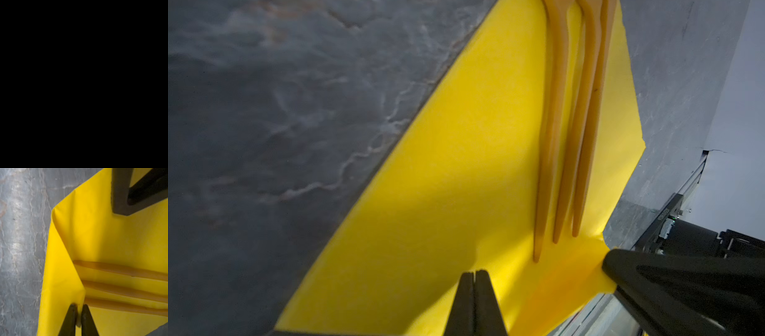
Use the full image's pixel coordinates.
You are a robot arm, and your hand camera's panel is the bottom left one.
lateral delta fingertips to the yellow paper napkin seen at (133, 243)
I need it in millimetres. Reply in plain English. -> 59 mm right or so.
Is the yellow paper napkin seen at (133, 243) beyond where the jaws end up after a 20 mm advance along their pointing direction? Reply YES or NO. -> YES
